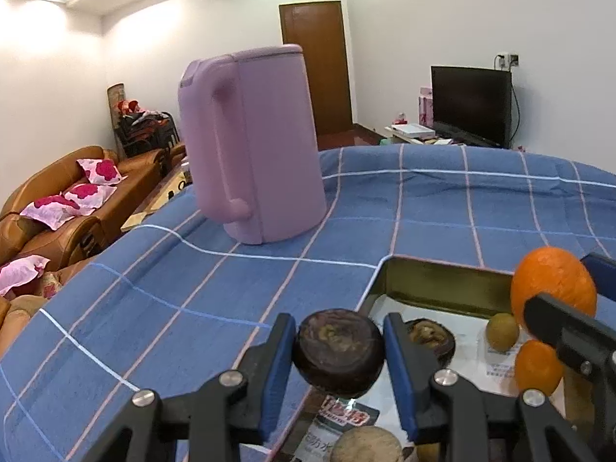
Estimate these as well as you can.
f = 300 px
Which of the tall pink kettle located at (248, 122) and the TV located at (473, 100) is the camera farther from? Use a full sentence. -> Between the TV located at (473, 100) and the tall pink kettle located at (248, 122), the one that lies farther from the camera is the TV.
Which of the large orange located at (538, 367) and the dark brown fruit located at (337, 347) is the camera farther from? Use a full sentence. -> Between the dark brown fruit located at (337, 347) and the large orange located at (538, 367), the one that lies farther from the camera is the large orange.
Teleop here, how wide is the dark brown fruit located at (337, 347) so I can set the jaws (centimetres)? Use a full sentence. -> The width across the dark brown fruit located at (337, 347) works out to 3.5 cm.
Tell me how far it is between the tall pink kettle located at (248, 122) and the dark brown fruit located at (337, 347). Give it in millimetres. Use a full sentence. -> The tall pink kettle located at (248, 122) and the dark brown fruit located at (337, 347) sit about 244 mm from each other.
